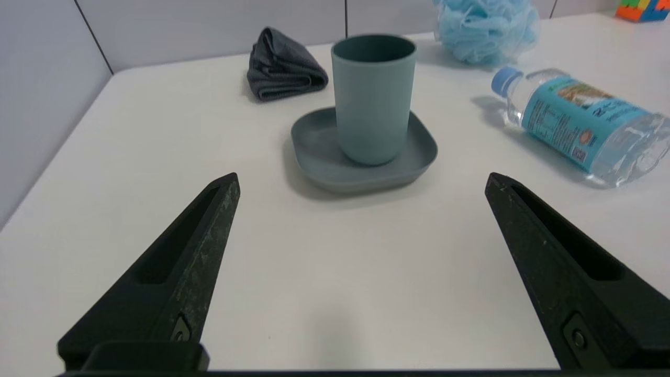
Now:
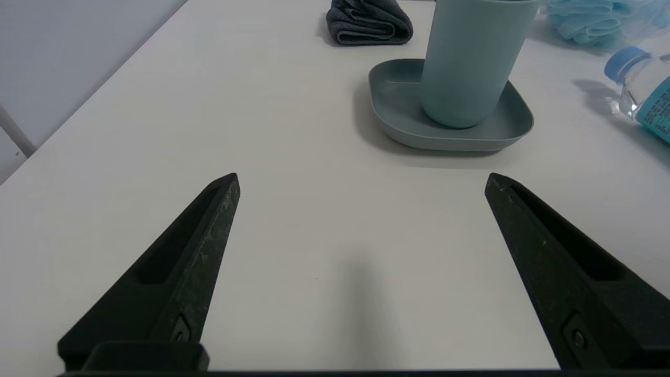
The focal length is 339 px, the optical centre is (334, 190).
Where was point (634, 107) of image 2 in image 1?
[519, 116]
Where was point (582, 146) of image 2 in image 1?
[484, 159]
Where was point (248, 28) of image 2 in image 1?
[173, 97]
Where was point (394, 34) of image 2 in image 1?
[312, 83]
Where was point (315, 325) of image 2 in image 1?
out of view
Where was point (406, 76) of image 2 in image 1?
[326, 123]
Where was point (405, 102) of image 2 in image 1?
[328, 148]
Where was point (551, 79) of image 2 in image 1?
[453, 100]
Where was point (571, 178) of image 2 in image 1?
[478, 192]
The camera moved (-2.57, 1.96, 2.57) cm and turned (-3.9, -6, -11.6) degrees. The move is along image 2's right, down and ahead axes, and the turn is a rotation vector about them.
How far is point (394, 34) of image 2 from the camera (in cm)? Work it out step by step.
Same point in image 1: (312, 83)
Lens distortion: small
With the camera's turn undone = (312, 83) rotated by (3.9, 6, 11.6) degrees = (372, 58)
Disparity in y = 58 - 34 = 24 px
Pixels from centre = 58 - 190 = -132 px
Depth = (focal length * move down - pixels from centre * move ahead) / disparity = (339 * 1.96 - (-132) * 2.57) / 24 = (664.44 - (-339.24)) / 24 = 1003.68 / 24 = 41.8 cm
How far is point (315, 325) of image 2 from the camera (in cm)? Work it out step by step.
Same point in image 1: out of view, so can't triangulate
Depth ≈ 17.4 cm
